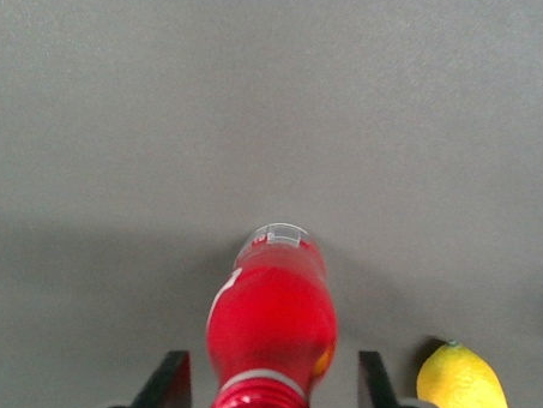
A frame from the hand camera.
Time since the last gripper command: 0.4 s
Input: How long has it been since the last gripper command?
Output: It has been 0.4 s since the last gripper command.
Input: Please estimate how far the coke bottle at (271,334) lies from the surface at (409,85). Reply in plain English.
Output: Approximately 184 millimeters.
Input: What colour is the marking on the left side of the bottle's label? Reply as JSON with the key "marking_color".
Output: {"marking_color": "white"}
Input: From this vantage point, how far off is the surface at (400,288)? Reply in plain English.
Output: 286 millimeters.
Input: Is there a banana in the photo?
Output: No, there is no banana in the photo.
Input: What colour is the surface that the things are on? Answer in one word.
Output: Gray
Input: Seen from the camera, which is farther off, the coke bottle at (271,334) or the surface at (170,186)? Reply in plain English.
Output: The surface at (170,186) is more distant.
